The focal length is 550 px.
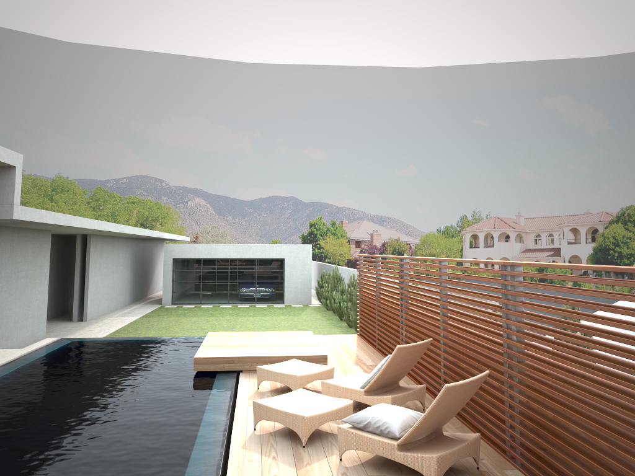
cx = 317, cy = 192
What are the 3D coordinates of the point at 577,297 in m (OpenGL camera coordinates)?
(16.83, -6.85, -35.46)

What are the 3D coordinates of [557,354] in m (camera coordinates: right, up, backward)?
(1.82, -1.23, -4.15)

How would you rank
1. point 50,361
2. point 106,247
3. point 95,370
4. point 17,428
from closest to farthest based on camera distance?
point 17,428, point 95,370, point 50,361, point 106,247

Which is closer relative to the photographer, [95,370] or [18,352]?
[95,370]

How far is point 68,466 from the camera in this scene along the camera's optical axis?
4.66 meters

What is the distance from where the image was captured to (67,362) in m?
8.89

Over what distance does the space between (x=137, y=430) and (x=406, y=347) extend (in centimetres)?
292

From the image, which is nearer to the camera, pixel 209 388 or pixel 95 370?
pixel 209 388

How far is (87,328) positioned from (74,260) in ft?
18.1

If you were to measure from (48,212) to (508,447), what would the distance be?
970 centimetres

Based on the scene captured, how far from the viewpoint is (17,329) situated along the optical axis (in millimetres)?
13260

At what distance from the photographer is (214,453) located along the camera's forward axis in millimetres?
4970

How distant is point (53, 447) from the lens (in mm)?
5116

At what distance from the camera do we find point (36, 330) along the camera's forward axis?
1439 cm

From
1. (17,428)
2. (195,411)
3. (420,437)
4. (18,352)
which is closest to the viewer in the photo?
(420,437)

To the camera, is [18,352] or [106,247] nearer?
[18,352]

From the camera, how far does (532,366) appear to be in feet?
14.9

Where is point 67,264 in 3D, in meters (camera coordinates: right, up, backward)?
(-9.59, -2.78, -21.05)

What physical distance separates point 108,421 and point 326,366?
2.77m

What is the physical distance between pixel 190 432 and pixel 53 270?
16248 millimetres

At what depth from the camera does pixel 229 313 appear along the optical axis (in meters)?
21.7

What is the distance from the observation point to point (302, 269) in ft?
84.1

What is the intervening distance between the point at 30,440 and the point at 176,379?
263 cm
